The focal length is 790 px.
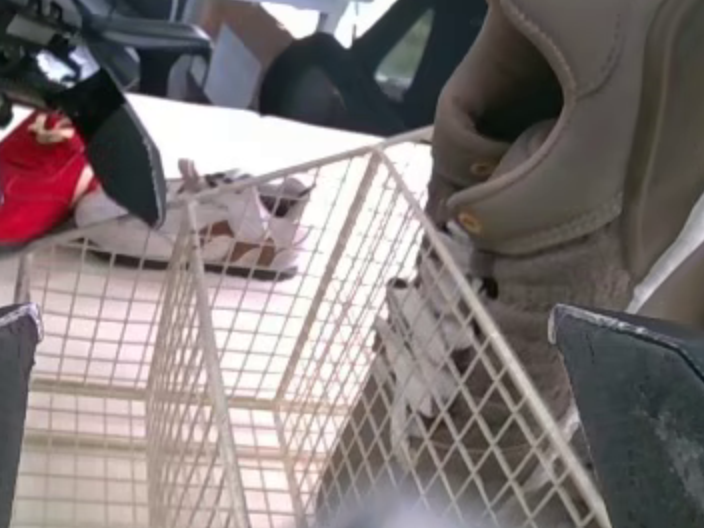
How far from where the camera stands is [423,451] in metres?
0.28

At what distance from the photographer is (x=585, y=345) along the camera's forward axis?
102 mm

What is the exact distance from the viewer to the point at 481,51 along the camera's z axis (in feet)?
0.84

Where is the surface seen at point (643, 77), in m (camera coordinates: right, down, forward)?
(0.070, -0.045, 0.202)

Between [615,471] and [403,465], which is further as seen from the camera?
[403,465]

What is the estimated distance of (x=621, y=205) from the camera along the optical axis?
21.5 cm

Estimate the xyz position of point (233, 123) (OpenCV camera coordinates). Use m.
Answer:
(-0.116, -0.137, 0.749)

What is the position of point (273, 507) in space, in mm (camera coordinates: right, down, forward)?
(-40, 121, 385)

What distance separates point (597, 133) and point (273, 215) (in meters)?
0.34

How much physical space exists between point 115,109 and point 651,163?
188 millimetres

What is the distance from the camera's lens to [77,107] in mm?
293

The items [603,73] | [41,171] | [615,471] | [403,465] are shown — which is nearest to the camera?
[615,471]

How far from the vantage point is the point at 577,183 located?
0.21 m

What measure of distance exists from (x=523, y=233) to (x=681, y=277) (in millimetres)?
63

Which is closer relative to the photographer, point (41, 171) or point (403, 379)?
point (403, 379)

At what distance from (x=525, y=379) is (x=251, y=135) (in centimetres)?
54.5

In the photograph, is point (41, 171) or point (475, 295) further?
point (41, 171)

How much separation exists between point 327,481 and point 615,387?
0.28m

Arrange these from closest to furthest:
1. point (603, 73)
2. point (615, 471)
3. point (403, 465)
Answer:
point (615, 471)
point (603, 73)
point (403, 465)

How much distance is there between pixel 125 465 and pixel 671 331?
1.105 feet

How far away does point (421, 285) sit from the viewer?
28.9 cm

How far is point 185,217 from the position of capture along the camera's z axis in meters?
0.30

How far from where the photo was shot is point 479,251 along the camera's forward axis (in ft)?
0.80
